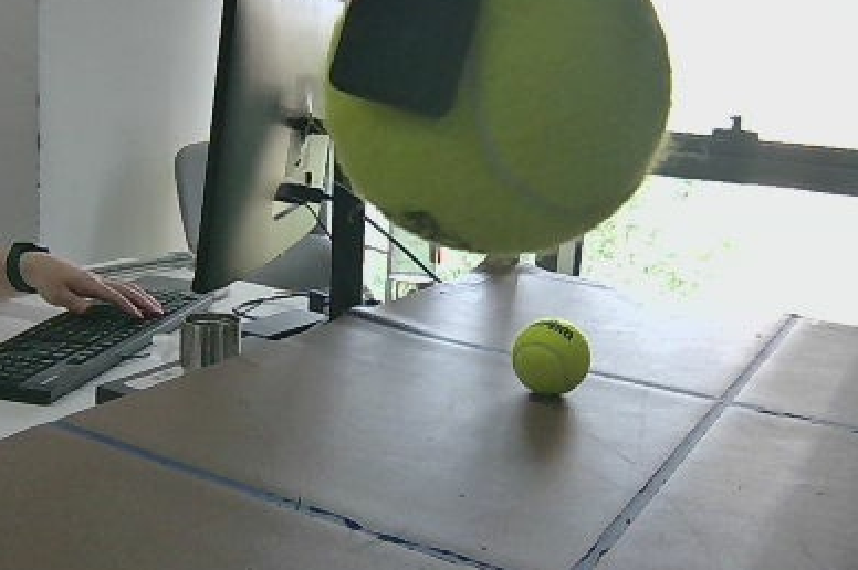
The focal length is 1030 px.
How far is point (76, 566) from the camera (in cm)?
55.5
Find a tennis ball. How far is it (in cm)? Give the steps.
Position in the image: (549, 350)
Opposite edges: (511, 356), (589, 356)
Span in the image = 589 - 511 = 78 px
Physical span: about 6.5 cm
Depth = focal length * physical span / span in the image = 1030 * 6.5 / 78 = 85.8 cm
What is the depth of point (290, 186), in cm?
124.5
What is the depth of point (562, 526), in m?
0.639
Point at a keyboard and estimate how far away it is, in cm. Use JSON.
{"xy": [67, 350], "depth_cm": 119.2}
